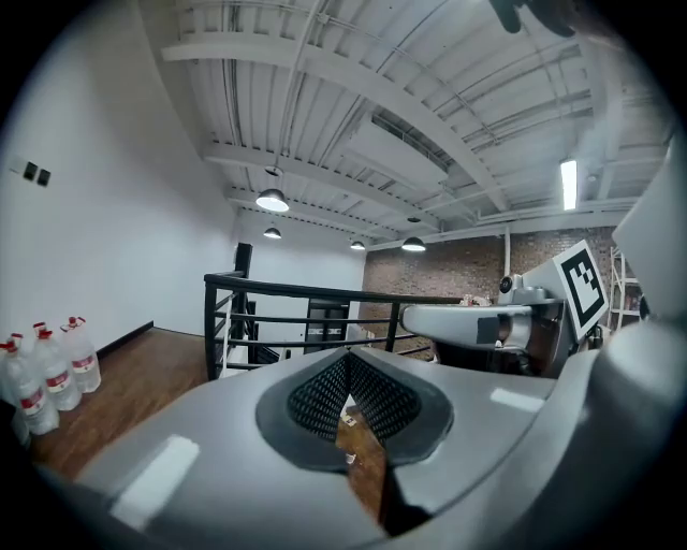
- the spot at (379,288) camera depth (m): 6.42
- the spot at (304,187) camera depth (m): 3.52
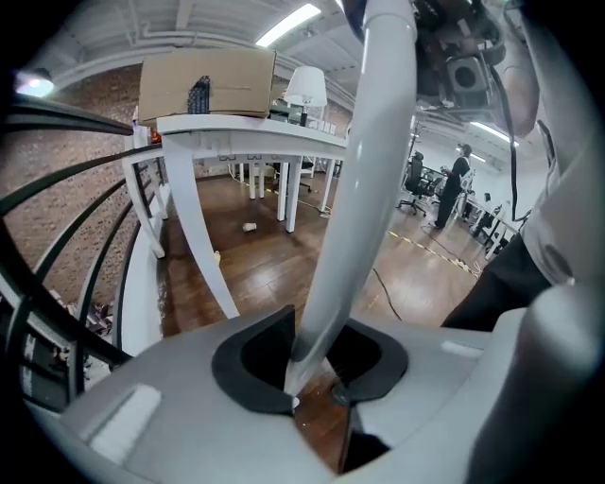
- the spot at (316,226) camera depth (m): 1.47
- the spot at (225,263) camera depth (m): 0.89
